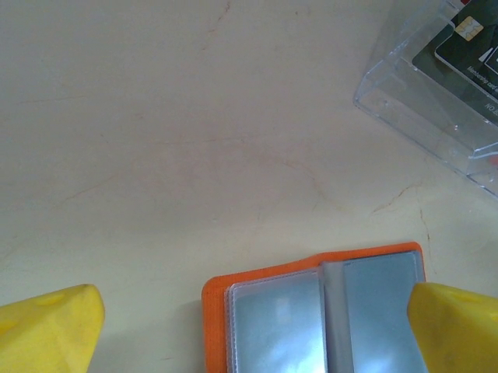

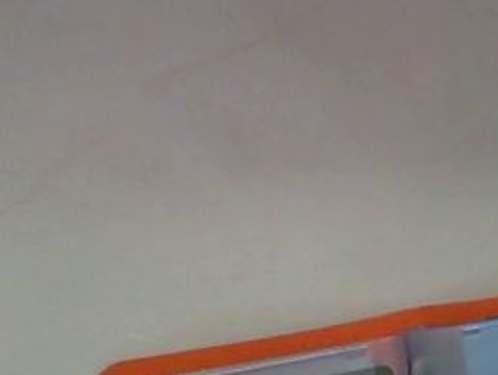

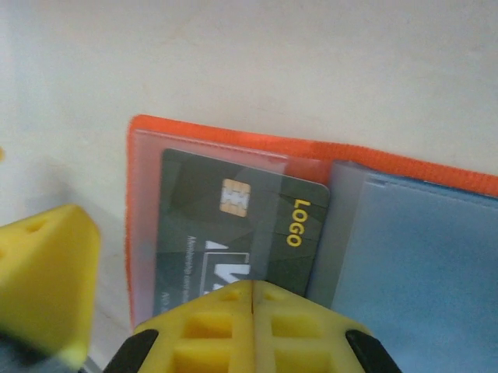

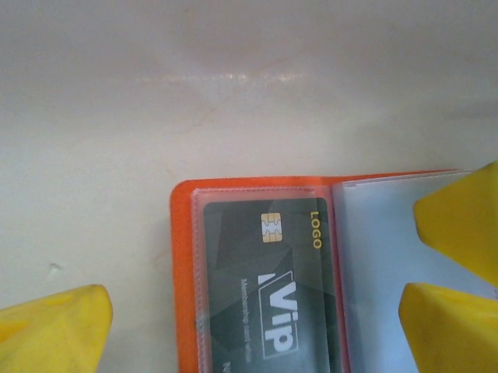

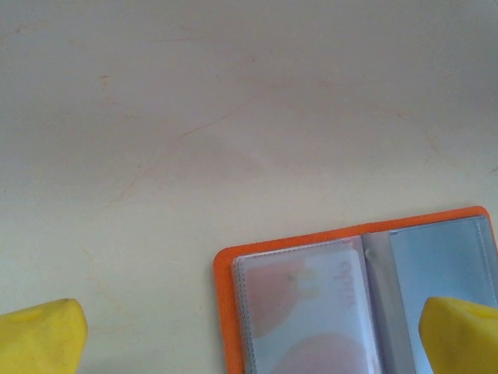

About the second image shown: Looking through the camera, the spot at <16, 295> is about 156 millimetres away.
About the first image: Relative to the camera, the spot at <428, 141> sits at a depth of 205 millimetres.
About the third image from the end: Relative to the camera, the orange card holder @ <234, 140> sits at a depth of 109 millimetres.
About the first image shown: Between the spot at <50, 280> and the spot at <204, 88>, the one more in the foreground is the spot at <50, 280>.
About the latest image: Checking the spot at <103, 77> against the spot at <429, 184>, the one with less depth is the spot at <103, 77>.
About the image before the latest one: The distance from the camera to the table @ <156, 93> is 140 millimetres.
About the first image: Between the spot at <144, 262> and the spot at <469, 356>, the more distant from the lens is the spot at <144, 262>.
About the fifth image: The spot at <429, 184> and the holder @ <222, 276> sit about 118 millimetres from each other.
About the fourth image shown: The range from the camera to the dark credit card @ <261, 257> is 113 millimetres.
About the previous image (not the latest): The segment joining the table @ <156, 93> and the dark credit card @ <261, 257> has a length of 88 millimetres.
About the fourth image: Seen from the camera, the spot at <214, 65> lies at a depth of 146 millimetres.
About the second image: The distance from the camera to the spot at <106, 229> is 162 millimetres.
